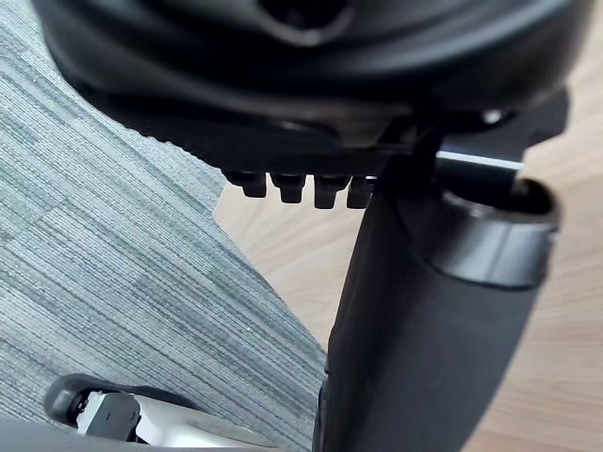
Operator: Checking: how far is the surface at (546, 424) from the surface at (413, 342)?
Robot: 29.1 centimeters
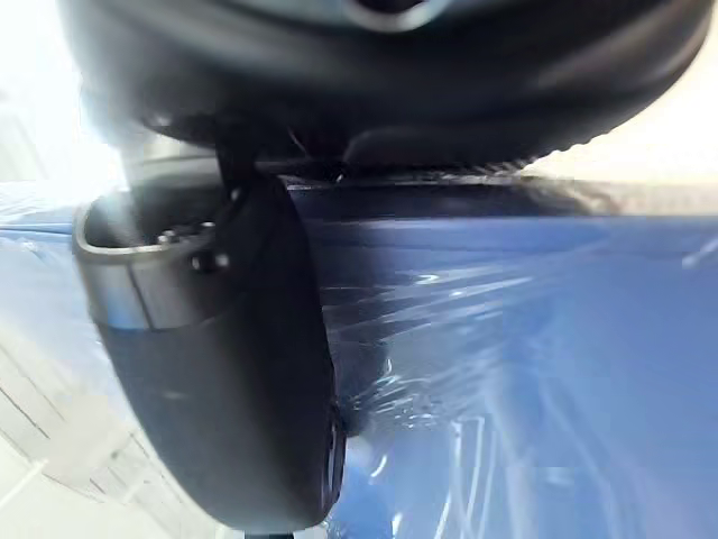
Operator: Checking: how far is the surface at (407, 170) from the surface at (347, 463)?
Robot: 10.2 centimeters
